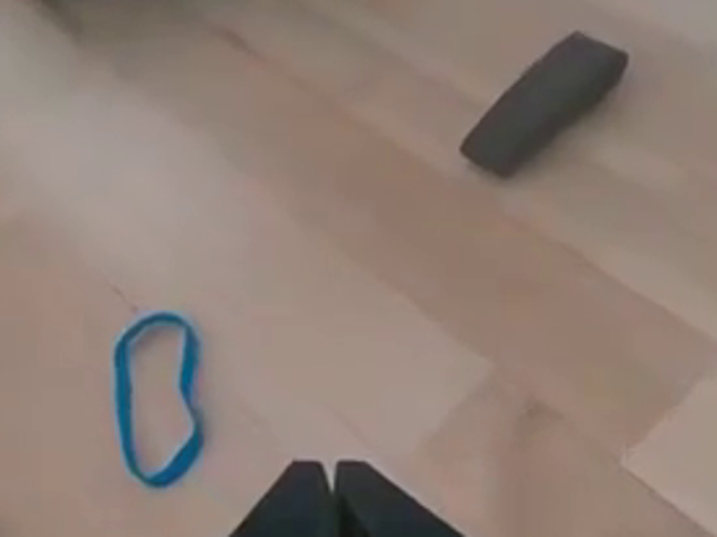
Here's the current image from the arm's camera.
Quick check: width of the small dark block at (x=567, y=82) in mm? 24 millimeters, roughly.
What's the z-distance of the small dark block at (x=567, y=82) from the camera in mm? Estimated at 295 millimeters.
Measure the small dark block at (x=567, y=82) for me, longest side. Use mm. About 59 millimeters.
